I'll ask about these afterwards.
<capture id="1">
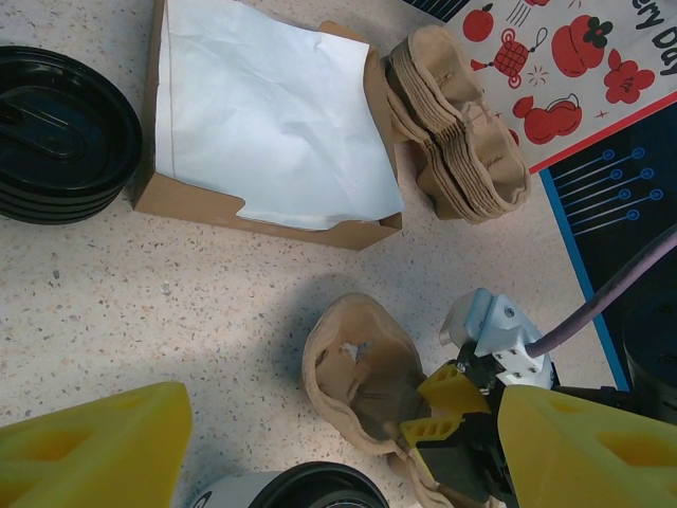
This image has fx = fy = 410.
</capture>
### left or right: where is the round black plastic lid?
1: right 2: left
2

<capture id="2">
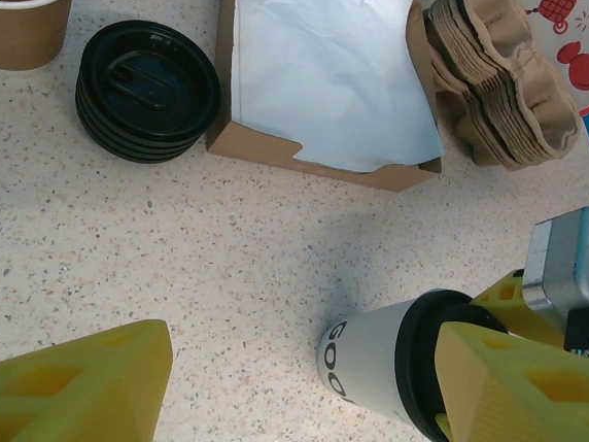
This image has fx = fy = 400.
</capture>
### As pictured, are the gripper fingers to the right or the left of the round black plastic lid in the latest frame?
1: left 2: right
2

